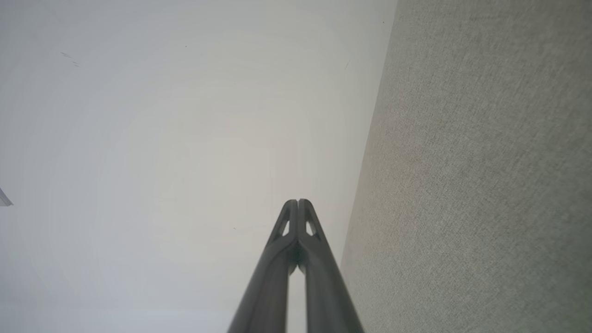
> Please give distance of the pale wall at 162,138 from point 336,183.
Straight line: 0.440 m.
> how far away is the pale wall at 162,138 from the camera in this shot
Around 0.527 m.
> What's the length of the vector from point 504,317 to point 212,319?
Best guess: 0.928 m.
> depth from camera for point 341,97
0.527 m or so.
